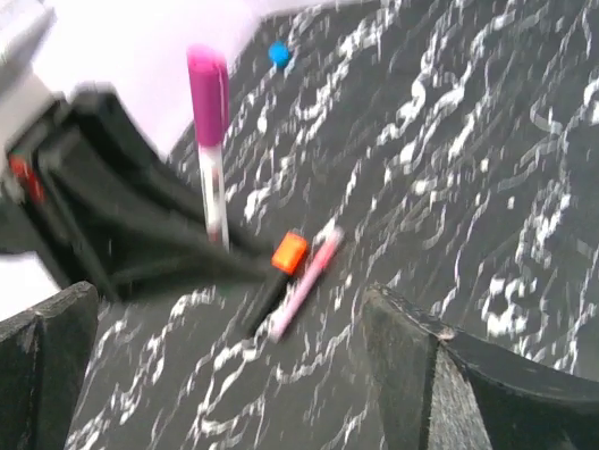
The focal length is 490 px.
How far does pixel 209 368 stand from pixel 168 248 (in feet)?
0.834

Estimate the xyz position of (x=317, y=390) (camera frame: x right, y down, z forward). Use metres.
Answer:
(0.013, 0.131, 0.390)

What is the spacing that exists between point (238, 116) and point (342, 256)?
309 millimetres

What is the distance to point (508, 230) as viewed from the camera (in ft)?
1.234

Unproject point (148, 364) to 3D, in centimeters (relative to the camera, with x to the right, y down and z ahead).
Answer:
(-16.4, 15.0, 51.4)

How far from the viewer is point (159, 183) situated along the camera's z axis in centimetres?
21.9

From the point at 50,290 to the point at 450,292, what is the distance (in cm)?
60.4

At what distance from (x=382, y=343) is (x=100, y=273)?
0.560ft

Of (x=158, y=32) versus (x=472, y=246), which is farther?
(x=158, y=32)

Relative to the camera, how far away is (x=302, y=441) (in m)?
0.374

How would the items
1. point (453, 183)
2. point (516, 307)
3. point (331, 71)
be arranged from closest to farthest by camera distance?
1. point (516, 307)
2. point (453, 183)
3. point (331, 71)

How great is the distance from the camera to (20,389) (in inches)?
3.68

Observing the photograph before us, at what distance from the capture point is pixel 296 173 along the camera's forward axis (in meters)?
0.542

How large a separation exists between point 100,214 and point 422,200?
0.290 m

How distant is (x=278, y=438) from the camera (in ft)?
1.268

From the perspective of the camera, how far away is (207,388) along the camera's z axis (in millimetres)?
453

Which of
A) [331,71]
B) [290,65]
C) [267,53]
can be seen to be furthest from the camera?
[267,53]

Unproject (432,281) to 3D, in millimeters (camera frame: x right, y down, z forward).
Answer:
(101, 43, 388)

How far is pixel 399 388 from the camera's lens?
0.378ft

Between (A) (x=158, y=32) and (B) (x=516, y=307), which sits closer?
(B) (x=516, y=307)

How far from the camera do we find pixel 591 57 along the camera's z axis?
41.8 centimetres

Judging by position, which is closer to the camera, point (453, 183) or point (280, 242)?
point (453, 183)

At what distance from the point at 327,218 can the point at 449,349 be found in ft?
1.279
